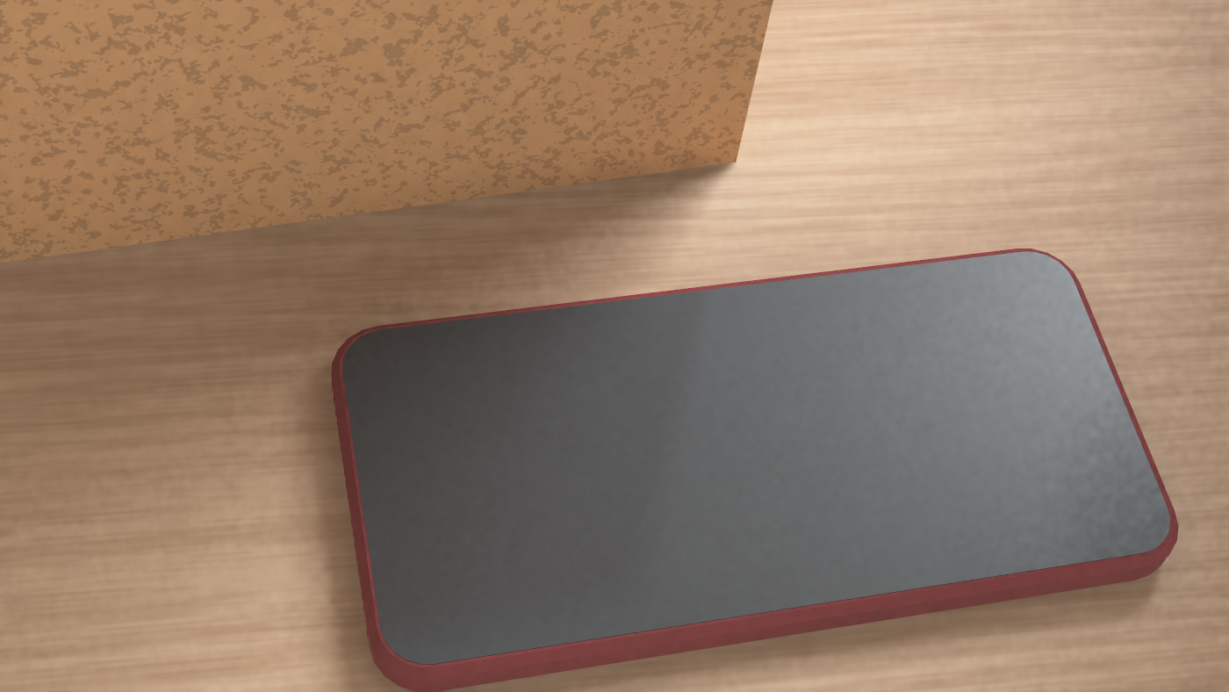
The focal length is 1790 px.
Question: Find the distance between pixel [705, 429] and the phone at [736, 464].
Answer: Roughly 9 mm.

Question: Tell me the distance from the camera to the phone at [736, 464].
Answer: Roughly 309 mm.

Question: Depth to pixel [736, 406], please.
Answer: Roughly 316 mm.

